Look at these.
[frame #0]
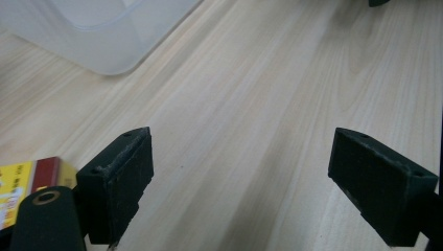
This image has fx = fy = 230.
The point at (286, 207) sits 13.5 cm from the camera.
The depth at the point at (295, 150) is 15.4 cm.
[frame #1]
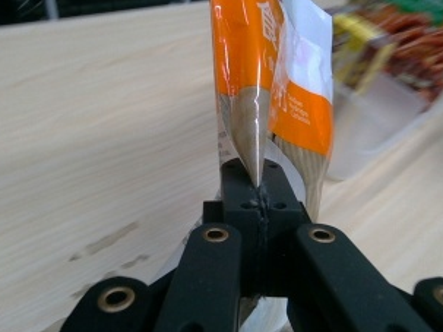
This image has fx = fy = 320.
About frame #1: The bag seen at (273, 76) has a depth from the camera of 10.6 cm.
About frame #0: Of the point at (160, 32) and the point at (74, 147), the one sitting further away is the point at (160, 32).
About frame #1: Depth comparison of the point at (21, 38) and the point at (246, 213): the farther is the point at (21, 38).
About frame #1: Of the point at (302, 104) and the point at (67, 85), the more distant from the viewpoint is the point at (67, 85).
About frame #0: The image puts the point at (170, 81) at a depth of 18.0 cm.
